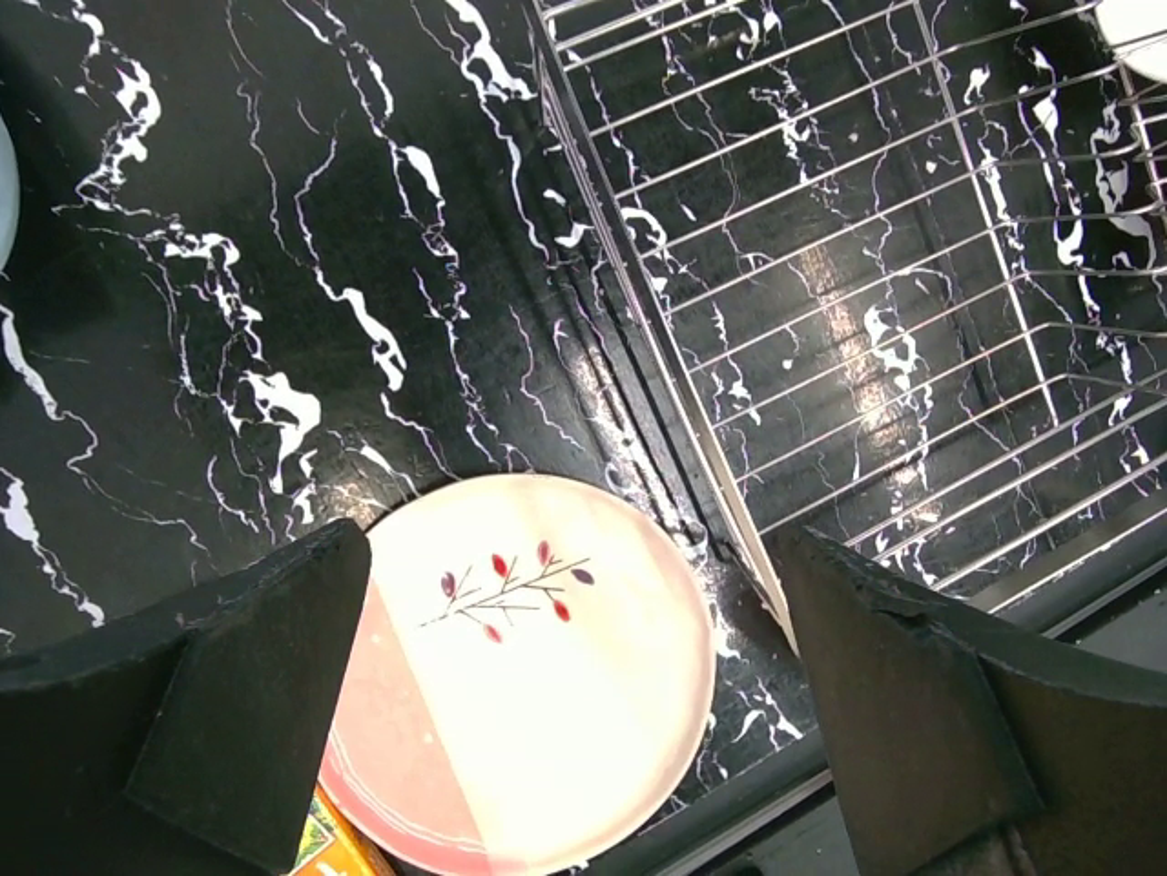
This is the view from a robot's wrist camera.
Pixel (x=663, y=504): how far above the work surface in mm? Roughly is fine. 0
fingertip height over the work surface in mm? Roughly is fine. 212
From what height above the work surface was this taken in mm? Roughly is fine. 356
